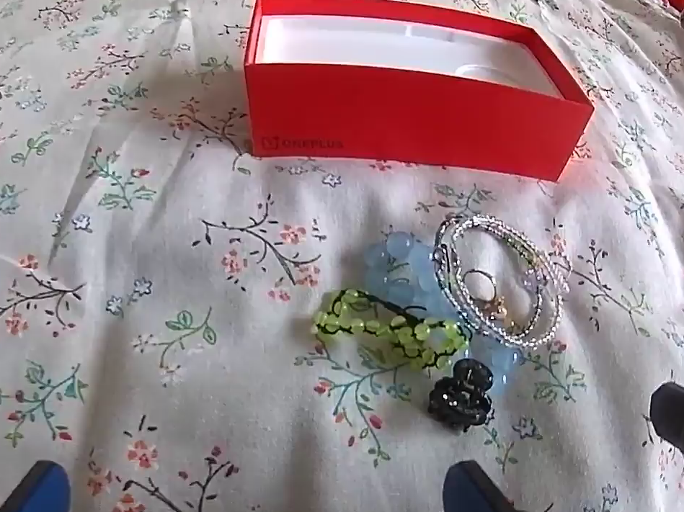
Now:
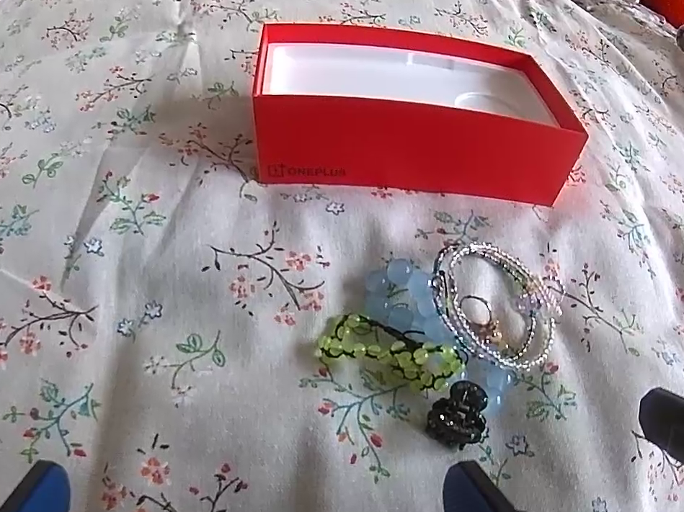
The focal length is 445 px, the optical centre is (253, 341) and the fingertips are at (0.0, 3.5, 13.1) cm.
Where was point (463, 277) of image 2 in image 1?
[466, 251]
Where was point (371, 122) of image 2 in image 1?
[369, 93]
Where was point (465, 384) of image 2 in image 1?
[470, 363]
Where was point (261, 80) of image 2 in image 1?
[254, 50]
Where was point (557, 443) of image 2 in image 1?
[566, 427]
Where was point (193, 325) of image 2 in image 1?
[183, 301]
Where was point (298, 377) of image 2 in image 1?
[293, 355]
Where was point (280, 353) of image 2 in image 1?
[274, 330]
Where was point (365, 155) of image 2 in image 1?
[364, 127]
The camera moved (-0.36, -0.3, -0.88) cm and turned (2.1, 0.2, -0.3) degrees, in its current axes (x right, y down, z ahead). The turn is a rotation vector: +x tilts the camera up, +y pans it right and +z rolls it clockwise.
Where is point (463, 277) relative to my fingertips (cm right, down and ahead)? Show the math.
Match in image 1: (466, 251)
Lens distortion: too large to triangulate
Depth ≈ 19.0 cm
Right of the camera ≈ 9.8 cm
Down from the camera ≈ -3.0 cm
Offset = (right, down, depth) - fingertips = (9.8, -3.0, 19.0) - (0.0, 3.5, 13.1) = (9.8, -6.5, 5.9) cm
Between the fingers? no
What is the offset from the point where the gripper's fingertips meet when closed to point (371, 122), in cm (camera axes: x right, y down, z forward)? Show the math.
Match in image 1: (369, 93)
Lens distortion: too large to triangulate
Depth ≈ 18.7 cm
Right of the camera ≈ 5.6 cm
Down from the camera ≈ -10.4 cm
Offset = (right, down, depth) - fingertips = (5.6, -10.4, 18.7) - (0.0, 3.5, 13.1) = (5.6, -13.9, 5.6) cm
Between the fingers? no
